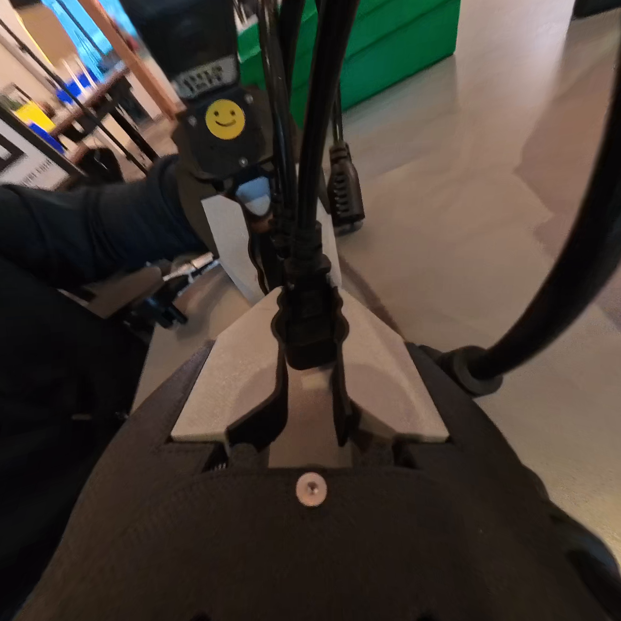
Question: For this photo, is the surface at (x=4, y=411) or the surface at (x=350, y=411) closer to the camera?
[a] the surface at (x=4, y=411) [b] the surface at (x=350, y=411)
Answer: b

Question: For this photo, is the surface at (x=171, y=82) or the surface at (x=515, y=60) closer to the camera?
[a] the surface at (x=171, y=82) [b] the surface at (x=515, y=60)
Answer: a

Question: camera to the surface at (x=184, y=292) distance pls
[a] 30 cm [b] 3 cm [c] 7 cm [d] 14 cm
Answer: a

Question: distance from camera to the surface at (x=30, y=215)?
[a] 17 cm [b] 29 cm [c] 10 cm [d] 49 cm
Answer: b

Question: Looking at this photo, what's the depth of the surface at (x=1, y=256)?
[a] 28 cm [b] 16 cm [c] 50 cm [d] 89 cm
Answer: a

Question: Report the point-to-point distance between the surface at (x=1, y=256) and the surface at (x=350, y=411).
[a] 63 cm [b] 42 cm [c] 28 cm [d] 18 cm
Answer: b

